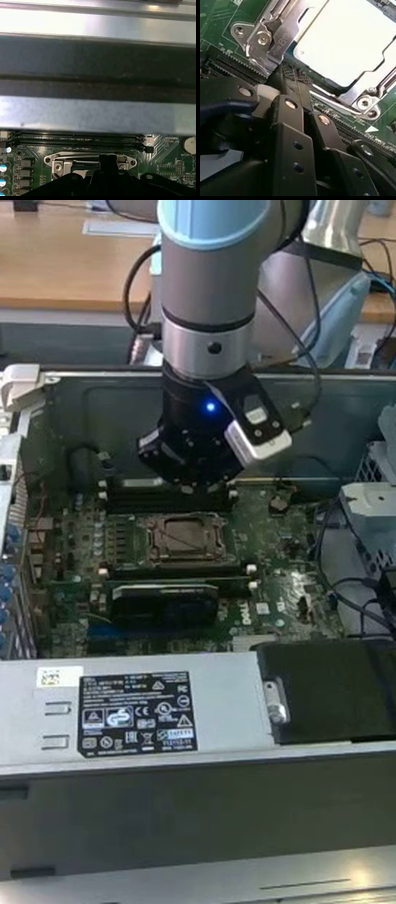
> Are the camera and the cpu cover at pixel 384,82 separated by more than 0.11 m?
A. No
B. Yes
B. Yes
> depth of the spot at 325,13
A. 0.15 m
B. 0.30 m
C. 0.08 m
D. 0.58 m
A. 0.15 m
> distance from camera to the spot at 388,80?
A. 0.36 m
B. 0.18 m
B. 0.18 m
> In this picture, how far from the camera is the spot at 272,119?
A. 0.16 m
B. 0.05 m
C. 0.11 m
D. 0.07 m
C. 0.11 m
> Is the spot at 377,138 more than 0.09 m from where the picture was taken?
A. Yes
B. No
A. Yes
